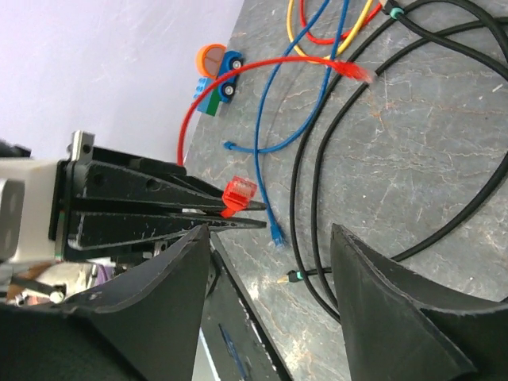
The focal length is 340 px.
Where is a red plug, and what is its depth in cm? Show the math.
Position in the image: (240, 188)
Endpoints: (224, 192), (247, 204)
Size in pixels = sqrt((247 - 224)^2 + (204 - 192)^2) = 26 px
Actual size ≈ 1.3 cm
Distance from the camera = focal length * actual size / size in pixels = 340 * 1.3 / 26 = 17.0 cm
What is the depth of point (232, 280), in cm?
53.7
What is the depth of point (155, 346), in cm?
7.9
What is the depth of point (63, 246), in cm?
19.8
